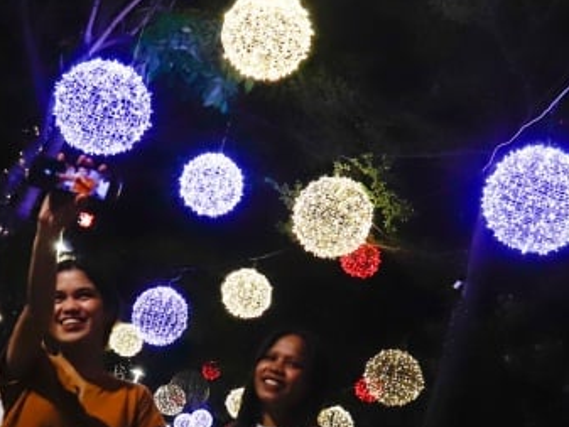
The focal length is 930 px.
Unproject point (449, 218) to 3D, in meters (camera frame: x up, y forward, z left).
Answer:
(-0.08, 14.65, -2.59)

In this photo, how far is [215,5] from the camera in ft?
37.3

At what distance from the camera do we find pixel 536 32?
1119cm

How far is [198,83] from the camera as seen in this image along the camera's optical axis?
11126 millimetres

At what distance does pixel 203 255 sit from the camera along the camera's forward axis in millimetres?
16801

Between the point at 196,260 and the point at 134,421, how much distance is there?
1374cm

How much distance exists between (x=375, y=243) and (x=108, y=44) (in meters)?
4.67

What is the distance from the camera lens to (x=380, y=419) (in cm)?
1818

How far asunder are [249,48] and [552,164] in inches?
95.9

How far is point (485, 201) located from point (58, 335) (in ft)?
15.8

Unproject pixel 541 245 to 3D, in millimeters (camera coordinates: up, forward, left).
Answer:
(-241, 6997, -1917)

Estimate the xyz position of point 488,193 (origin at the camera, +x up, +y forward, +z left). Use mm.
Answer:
(154, 7154, -1560)

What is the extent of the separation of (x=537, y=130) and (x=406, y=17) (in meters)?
2.61

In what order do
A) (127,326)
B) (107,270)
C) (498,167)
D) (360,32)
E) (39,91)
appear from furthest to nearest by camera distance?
(127,326)
(360,32)
(39,91)
(498,167)
(107,270)

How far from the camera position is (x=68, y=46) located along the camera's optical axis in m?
11.0

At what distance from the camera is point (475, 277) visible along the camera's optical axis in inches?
422

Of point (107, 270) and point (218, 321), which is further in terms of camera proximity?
point (218, 321)

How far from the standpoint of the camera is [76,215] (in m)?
2.80

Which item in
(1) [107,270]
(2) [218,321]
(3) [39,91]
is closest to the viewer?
(1) [107,270]

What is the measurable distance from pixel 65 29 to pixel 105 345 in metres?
8.52

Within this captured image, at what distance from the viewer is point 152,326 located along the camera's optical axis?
428 inches

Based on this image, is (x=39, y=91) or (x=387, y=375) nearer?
(x=39, y=91)

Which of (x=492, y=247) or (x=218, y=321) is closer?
(x=492, y=247)
